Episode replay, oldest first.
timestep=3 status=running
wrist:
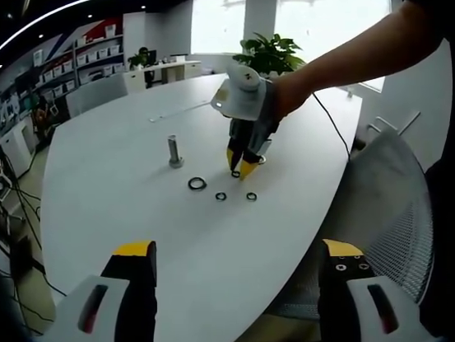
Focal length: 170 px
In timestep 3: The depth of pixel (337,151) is 17.2 inches.
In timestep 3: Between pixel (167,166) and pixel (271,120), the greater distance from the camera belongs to pixel (167,166).
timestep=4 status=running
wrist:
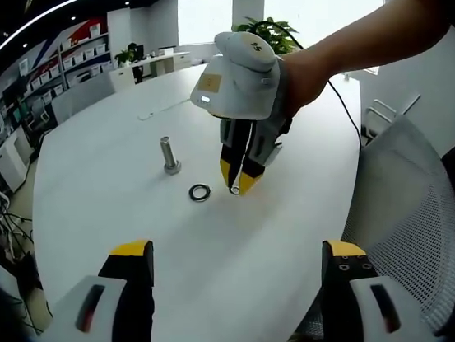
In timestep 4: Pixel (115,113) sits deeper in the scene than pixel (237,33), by 17.7 inches.
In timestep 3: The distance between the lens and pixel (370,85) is 57.3 inches.
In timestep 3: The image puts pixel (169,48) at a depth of 132.3 inches.
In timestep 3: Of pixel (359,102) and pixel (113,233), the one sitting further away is pixel (359,102).
